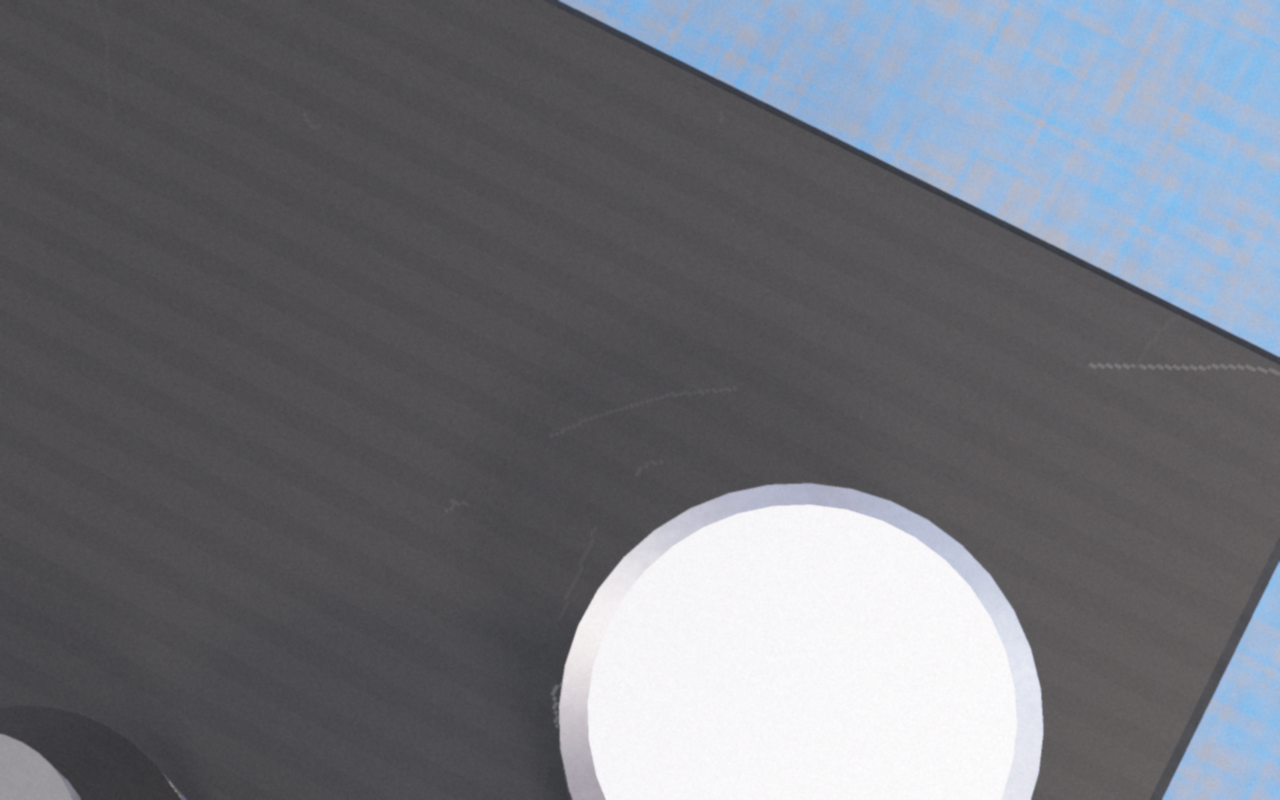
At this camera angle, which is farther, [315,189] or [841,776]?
[315,189]

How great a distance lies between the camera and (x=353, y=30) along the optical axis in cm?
63.5

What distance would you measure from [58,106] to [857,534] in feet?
0.688

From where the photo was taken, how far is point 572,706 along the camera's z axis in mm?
482

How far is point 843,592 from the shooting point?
19.04 inches

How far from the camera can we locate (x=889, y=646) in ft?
1.580

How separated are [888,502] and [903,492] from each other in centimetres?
12.2

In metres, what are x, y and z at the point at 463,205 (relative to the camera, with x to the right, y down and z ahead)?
(-0.031, -0.034, 0.626)

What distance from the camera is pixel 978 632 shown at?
0.482 m

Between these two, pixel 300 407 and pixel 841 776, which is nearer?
pixel 841 776

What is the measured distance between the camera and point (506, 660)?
0.605 m

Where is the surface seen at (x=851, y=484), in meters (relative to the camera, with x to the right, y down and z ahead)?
(0.037, 0.015, 0.613)

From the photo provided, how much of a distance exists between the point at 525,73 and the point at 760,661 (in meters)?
0.182

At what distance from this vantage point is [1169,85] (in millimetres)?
1367

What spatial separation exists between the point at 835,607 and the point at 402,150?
0.177 m

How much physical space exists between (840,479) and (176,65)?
14.0 centimetres

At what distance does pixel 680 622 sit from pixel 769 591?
0.013m

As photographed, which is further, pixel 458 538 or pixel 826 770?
pixel 458 538

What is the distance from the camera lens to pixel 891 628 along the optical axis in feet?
1.582

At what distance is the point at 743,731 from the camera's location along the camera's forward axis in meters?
0.479

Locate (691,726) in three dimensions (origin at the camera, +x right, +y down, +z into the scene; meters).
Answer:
(0.007, 0.044, 0.479)
